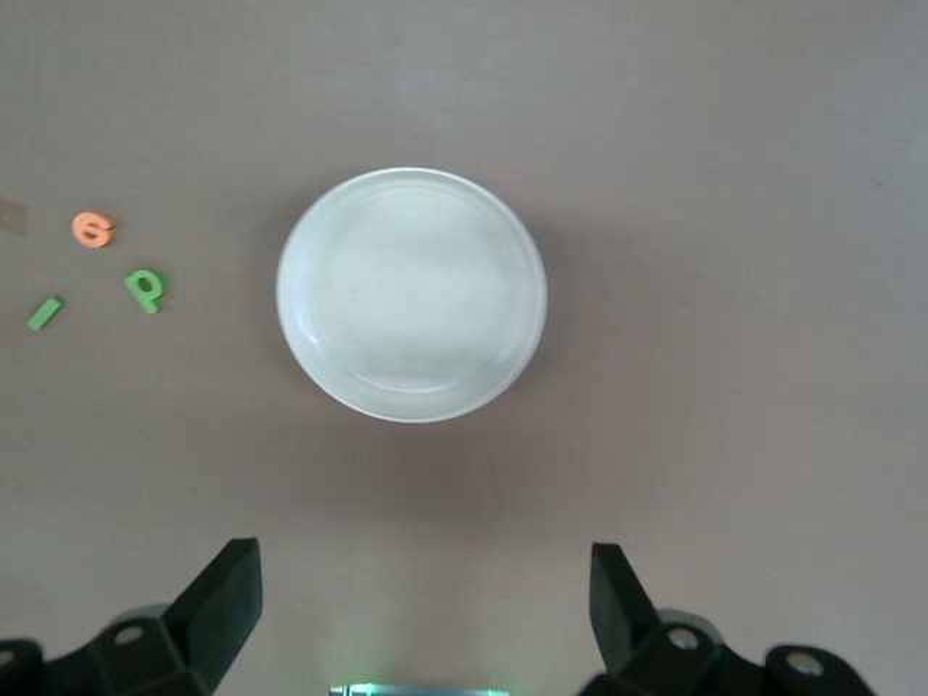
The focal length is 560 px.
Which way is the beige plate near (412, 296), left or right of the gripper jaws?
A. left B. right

A

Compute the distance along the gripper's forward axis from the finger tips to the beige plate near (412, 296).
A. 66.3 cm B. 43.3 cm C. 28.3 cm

C

